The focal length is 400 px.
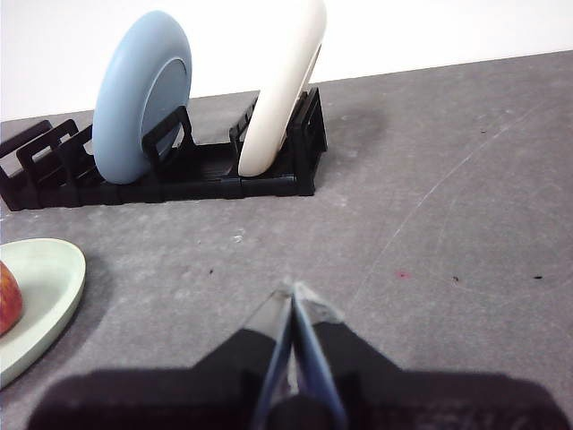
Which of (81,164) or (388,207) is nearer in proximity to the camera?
(388,207)

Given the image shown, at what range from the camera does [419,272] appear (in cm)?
29.7

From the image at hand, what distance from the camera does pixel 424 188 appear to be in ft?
1.276

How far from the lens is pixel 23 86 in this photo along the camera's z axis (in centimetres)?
89.1

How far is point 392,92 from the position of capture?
0.623 metres

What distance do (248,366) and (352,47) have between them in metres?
0.718

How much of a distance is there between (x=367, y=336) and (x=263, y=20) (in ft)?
2.086

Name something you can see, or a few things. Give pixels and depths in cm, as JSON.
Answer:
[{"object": "green plate", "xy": [39, 305], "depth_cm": 34.9}]

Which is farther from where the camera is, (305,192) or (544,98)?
(544,98)

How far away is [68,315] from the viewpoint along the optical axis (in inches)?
12.41

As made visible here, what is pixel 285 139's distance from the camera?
0.414m

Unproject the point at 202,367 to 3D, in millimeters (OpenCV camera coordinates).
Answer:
(-17, 29, 77)

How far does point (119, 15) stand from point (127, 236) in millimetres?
557

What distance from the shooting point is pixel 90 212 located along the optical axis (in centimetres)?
47.5

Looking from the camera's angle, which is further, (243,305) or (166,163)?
(166,163)

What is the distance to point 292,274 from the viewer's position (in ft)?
1.056

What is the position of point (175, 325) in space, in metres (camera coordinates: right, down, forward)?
(-0.088, 0.083, 0.299)

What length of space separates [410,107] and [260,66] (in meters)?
0.333
